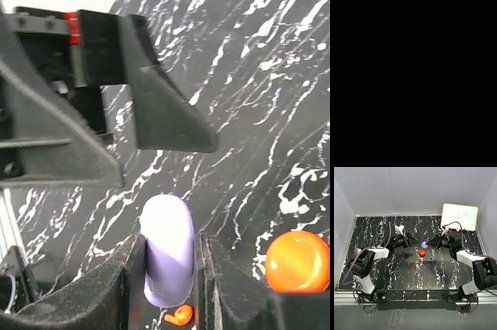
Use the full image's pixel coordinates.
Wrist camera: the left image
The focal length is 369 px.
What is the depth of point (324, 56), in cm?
31.7
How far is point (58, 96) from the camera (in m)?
0.186
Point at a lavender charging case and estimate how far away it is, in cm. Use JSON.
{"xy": [167, 236], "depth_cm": 14.3}
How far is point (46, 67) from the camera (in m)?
0.238
